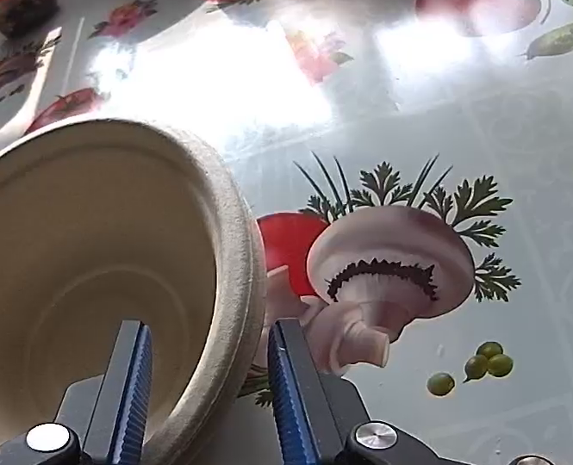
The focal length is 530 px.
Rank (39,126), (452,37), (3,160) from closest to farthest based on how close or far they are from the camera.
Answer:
(3,160)
(452,37)
(39,126)

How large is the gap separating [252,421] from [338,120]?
132 millimetres

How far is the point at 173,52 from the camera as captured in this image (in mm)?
308

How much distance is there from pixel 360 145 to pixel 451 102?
0.045 metres

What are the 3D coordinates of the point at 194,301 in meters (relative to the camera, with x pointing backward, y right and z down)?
(-0.165, -0.029, 0.022)

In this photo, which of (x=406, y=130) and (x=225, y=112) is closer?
(x=406, y=130)

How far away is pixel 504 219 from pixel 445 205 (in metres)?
0.023

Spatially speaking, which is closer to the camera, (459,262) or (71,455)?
(71,455)

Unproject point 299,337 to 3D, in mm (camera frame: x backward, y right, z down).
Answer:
(-115, 3, 23)

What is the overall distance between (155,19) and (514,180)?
0.906 feet

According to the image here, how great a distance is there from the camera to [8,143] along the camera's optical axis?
306 mm

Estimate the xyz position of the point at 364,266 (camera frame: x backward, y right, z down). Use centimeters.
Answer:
(-18.1, 2.7, 1.2)

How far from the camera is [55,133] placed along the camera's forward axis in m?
0.163

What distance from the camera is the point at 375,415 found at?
14.9cm

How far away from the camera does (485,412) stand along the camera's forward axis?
139 millimetres

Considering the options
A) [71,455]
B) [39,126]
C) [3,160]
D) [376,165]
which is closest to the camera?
[71,455]

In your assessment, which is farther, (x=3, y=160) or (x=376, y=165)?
(x=376, y=165)

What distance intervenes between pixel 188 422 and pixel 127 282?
86mm

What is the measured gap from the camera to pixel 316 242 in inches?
7.57

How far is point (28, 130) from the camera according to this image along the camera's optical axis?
0.305m

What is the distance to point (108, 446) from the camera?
76 millimetres

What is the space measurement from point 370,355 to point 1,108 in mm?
321

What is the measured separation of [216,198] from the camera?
5.00 inches
